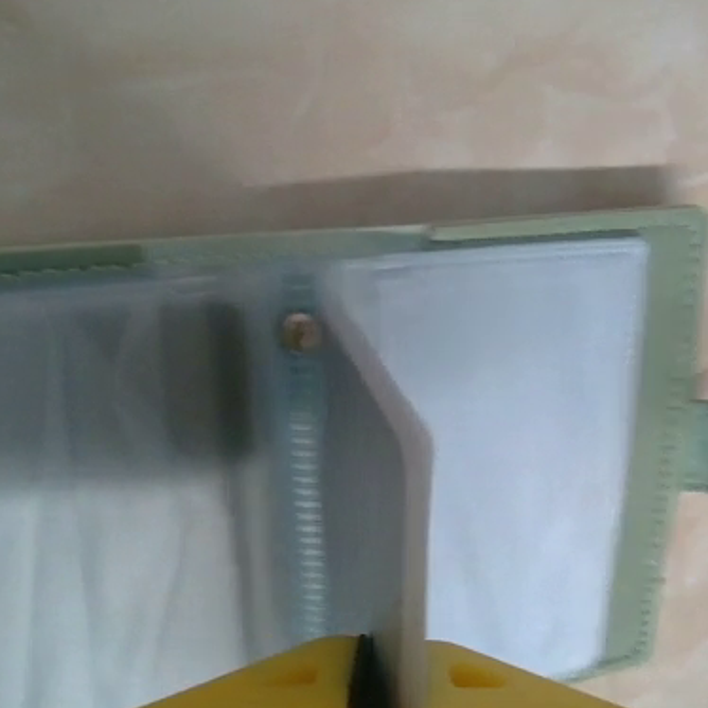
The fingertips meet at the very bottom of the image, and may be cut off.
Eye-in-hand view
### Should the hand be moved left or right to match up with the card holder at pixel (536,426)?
For the card holder at pixel (536,426), it's right.

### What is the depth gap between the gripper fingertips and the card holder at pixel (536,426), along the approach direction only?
Something like 5.4 cm.

